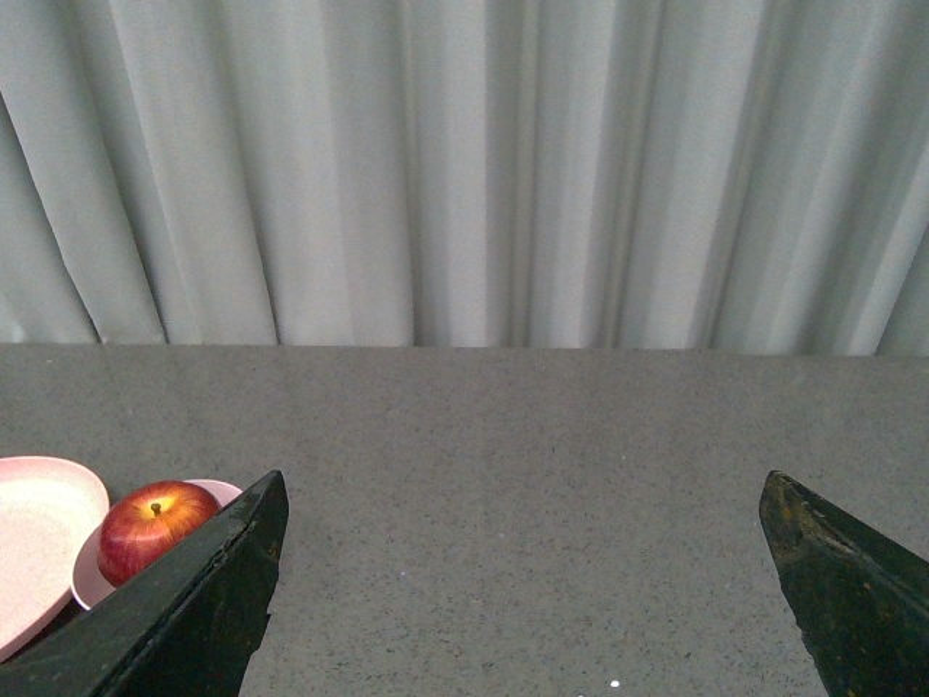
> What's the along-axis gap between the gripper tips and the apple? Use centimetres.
19.5cm
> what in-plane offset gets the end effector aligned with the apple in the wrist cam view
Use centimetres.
20.5cm to the left; 20.5cm down
